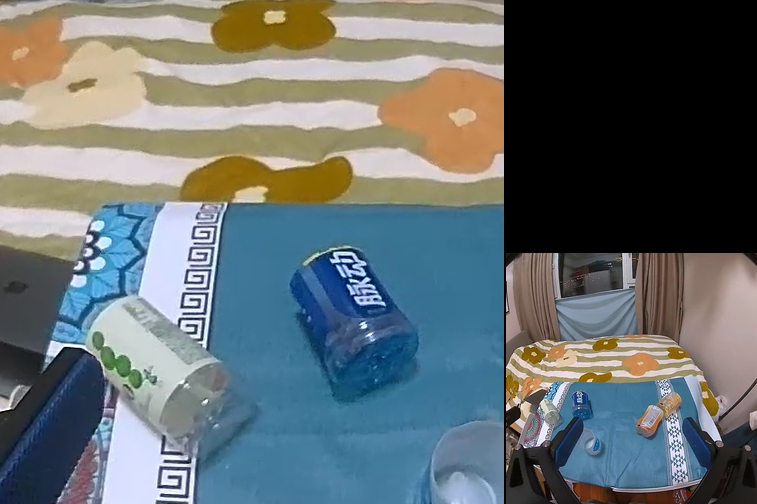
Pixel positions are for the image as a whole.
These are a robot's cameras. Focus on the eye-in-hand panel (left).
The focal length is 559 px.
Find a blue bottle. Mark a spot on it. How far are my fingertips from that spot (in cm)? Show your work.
Where the fingertips would meet: pixel (325, 347), depth ≈ 13.1 cm
Blue bottle: pixel (354, 323), depth ≈ 35.3 cm
Forward = object depth - fingertip depth = 35.3 - 13.1 = 22.2 cm
Right of the fingertips ≈ 1.8 cm
Down from the fingertips ≈ 4.4 cm
Distance = √(forward² + right² + down²) = √(22.2² + 1.8² + 4.4²) = 22.7 cm
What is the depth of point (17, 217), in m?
0.77
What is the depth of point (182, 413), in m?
0.32
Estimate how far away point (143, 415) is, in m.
0.33
